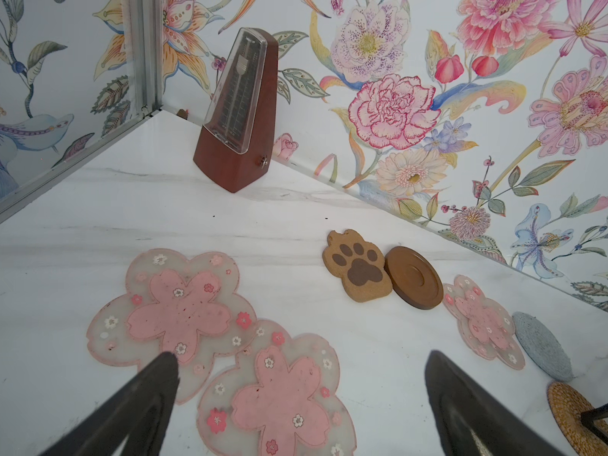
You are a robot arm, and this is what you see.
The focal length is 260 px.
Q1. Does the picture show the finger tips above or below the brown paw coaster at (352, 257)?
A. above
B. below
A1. B.

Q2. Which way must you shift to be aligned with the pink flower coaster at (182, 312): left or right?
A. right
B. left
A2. B.

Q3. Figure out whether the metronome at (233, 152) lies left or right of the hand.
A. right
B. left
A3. B.

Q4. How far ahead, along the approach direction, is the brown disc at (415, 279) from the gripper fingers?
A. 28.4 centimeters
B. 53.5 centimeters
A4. A.

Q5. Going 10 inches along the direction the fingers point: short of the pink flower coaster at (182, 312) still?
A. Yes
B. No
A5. B.

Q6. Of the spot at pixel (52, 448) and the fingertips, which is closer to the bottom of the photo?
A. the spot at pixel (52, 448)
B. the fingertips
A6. A.

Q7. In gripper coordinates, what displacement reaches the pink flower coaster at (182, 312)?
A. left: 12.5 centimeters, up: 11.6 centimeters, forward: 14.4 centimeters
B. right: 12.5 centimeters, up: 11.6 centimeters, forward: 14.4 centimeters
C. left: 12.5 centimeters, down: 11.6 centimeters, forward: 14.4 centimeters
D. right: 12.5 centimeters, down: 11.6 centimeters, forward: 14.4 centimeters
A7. C.

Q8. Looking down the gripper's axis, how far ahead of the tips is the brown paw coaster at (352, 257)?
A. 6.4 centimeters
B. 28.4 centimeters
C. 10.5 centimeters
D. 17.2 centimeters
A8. B.

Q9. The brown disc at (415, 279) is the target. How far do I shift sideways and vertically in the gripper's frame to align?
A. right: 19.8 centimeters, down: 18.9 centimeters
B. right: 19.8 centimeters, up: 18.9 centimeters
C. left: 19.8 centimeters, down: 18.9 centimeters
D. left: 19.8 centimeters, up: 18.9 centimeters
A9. A.

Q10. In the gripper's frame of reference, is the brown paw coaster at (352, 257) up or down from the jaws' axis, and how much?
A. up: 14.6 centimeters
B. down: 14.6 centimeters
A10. B.

